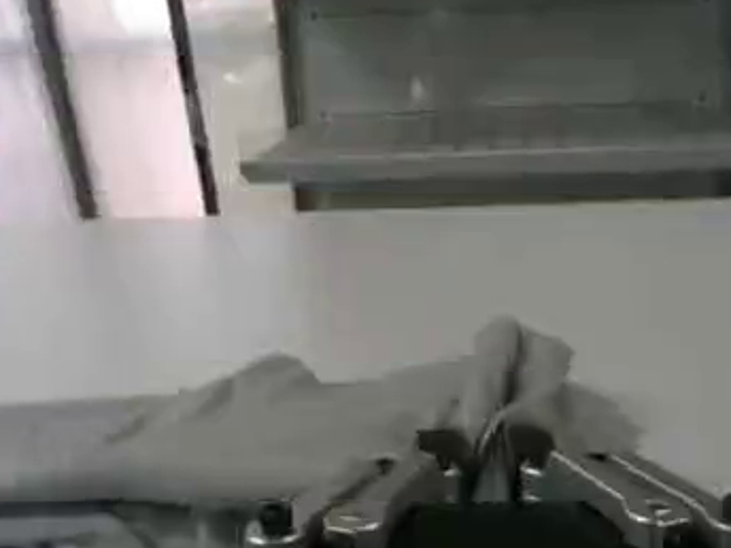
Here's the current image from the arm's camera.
**Question:** From this vantage point, how far off is the spot at pixel (494, 18)?
**Answer:** Approximately 4.6 feet

**Question:** Depth order question: does the spot at pixel (689, 147) come after the spot at pixel (236, 349) going away from the camera?
**Answer:** Yes

**Question:** The spot at pixel (689, 147) to the spot at pixel (494, 18), how far?
**Answer:** Approximately 1.7 feet

**Question:** Estimate the real-world distance between the spot at pixel (670, 309) and the spot at pixel (321, 39).
**Answer:** Approximately 4.1 feet

**Question:** Determine the distance from the spot at pixel (109, 185) to the spot at pixel (236, 349).
**Answer:** Approximately 5.7 feet

**Question:** Report the depth value at the spot at pixel (109, 185).
**Answer:** Approximately 6.6 feet

**Question:** Determine whether the spot at pixel (670, 309) or the spot at pixel (96, 1) is closer to the camera.
**Answer:** The spot at pixel (670, 309)

